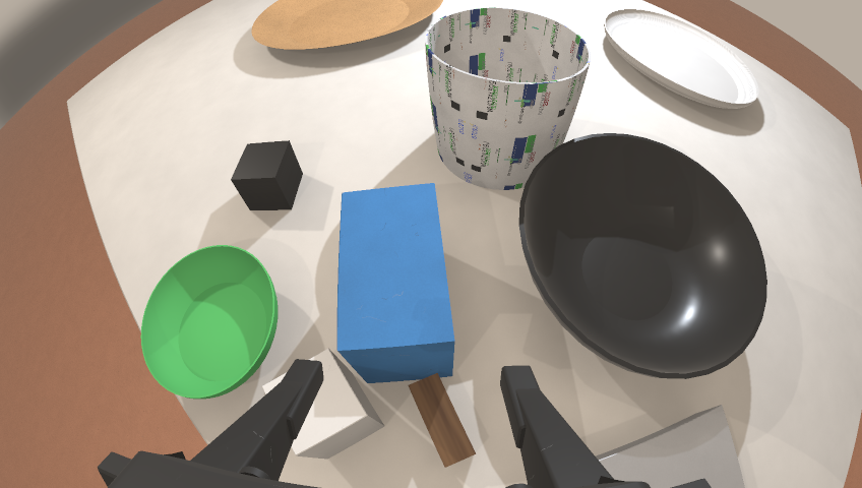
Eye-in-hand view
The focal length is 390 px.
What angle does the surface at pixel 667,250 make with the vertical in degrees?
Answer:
81
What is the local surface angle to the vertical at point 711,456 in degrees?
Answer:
90
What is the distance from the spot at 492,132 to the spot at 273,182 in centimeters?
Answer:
16
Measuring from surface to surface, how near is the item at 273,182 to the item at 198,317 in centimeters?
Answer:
5
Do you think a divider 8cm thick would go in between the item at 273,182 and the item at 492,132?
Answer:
Yes.
